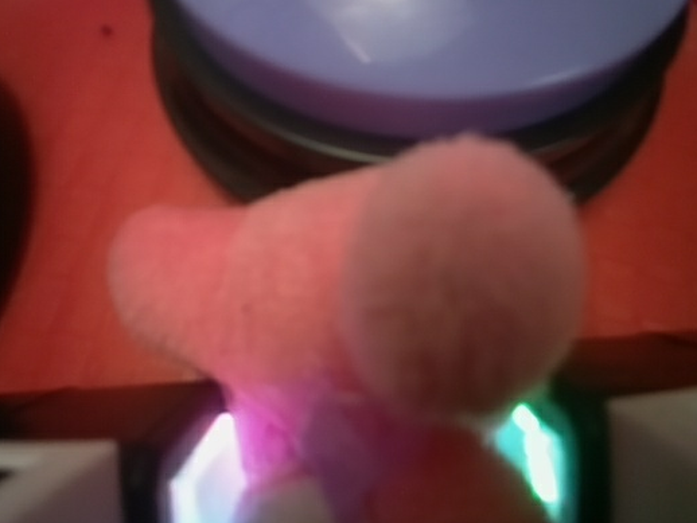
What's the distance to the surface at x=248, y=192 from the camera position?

2.5 in

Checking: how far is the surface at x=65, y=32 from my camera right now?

3.5 in

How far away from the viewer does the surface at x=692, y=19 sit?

3.3 in

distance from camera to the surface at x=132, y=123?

3.2 in

